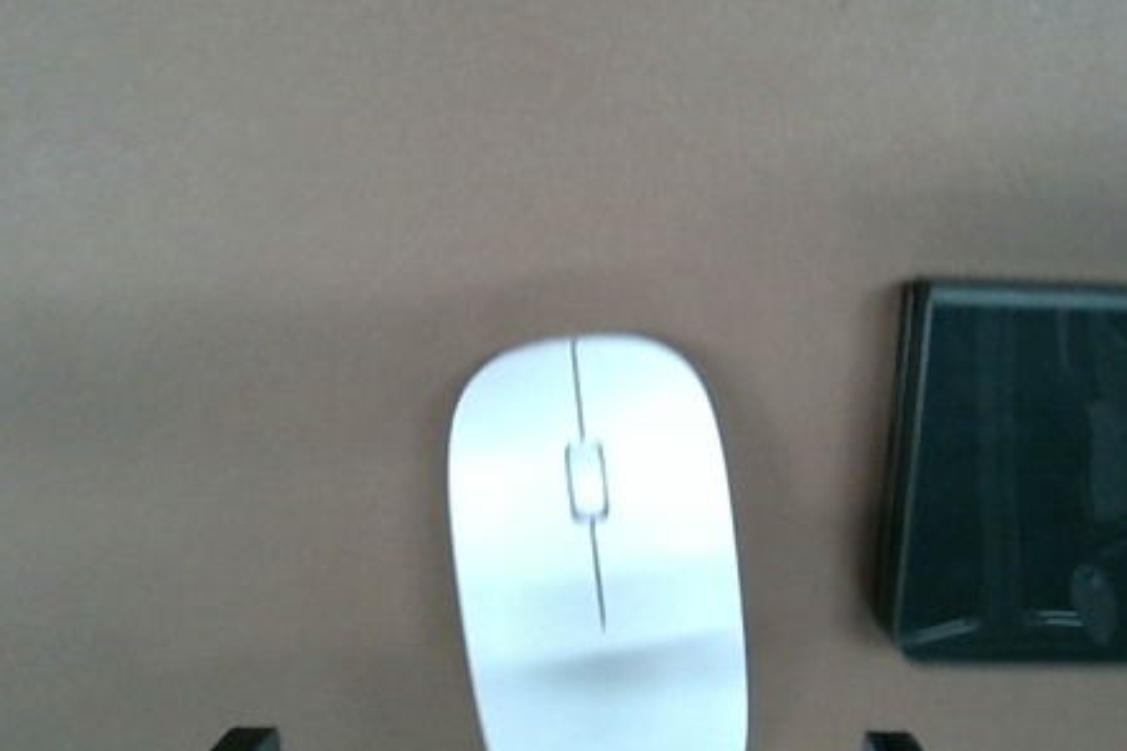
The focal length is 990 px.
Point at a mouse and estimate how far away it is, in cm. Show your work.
Pixel: (594, 548)
Opposite edges: (460, 597), (735, 564)
Size in pixels = √((735 - 460)² + (597 - 564)²) = 277 px
Physical size ≈ 5.7 cm
Depth = focal length × physical size / size in pixels = 990 × 5.7 / 277 = 20.4 cm
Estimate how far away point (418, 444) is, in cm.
21.4
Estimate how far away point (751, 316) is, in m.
0.210
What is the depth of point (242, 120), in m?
0.197
